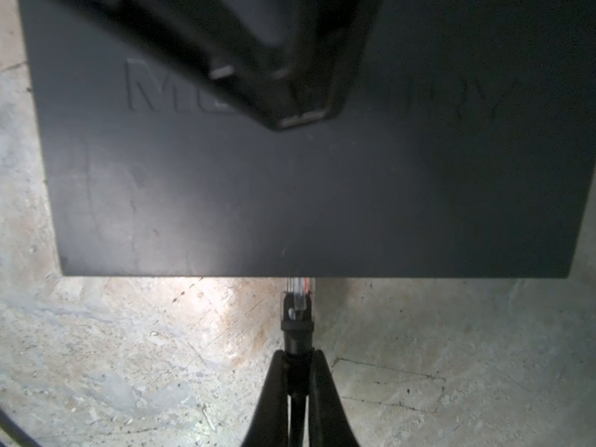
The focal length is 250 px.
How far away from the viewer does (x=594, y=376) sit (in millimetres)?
122

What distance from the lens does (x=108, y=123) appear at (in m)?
0.07

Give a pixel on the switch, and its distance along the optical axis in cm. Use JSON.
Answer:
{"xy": [278, 194], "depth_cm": 7.4}

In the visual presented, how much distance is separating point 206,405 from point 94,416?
0.05m

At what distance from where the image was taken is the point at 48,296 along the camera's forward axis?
0.10 meters

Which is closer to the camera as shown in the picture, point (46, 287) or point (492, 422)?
point (46, 287)

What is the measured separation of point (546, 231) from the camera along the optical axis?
0.266 ft

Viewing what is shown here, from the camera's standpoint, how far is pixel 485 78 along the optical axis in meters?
0.07

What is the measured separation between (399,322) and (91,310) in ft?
0.43

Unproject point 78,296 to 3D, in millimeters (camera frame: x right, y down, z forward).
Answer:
(-89, 28, 102)

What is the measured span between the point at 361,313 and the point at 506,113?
8.3cm

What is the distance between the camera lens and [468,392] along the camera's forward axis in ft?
0.40

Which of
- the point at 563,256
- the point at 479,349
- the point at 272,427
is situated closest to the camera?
the point at 272,427

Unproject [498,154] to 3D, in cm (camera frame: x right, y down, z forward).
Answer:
(6.1, -2.0, 7.6)

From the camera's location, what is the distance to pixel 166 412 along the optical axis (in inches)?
4.54

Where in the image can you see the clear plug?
(298, 296)

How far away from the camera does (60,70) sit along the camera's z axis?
2.49 inches

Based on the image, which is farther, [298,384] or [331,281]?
[331,281]
